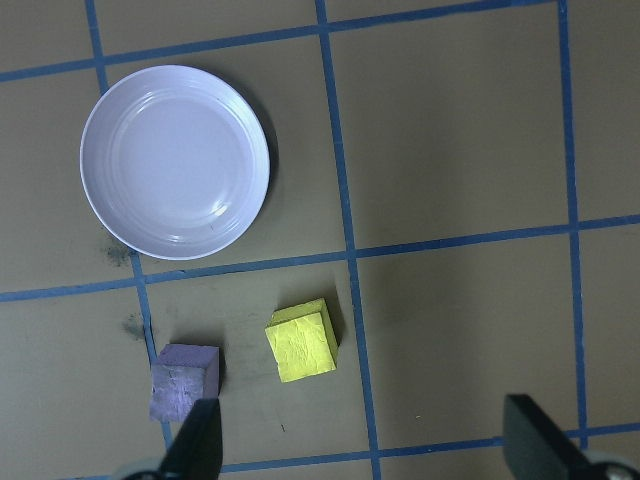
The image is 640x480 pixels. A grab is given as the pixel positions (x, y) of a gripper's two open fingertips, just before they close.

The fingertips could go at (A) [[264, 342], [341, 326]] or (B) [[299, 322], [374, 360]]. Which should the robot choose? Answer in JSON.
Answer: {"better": "A", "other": "finger_hits_object"}

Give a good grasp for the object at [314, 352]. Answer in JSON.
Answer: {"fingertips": [[268, 346], [339, 327]]}

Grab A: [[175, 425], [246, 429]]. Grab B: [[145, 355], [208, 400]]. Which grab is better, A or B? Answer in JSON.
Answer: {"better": "B", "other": "misses"}

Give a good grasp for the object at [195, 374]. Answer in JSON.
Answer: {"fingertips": [[148, 379], [228, 380]]}

